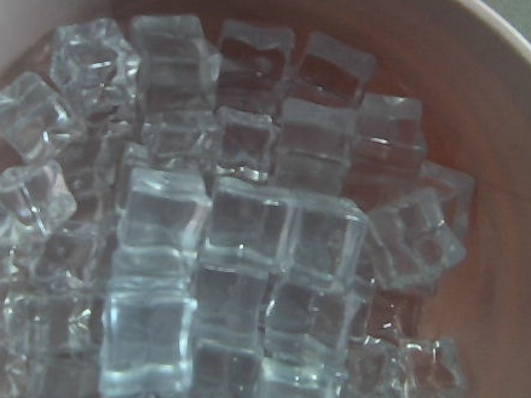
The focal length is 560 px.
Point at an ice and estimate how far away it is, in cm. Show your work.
Position in the image: (29, 113)
Opposite edges: (6, 88), (60, 149)
Apparent size = √((60 - 6)² + (149 - 88)²) = 81 px
True size ≈ 2.3 cm
Depth = focal length · true size / apparent size = 560 · 2.3 / 81 = 15.9 cm
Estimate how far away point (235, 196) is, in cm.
16.4
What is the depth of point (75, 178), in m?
0.17
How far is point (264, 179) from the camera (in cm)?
16.8
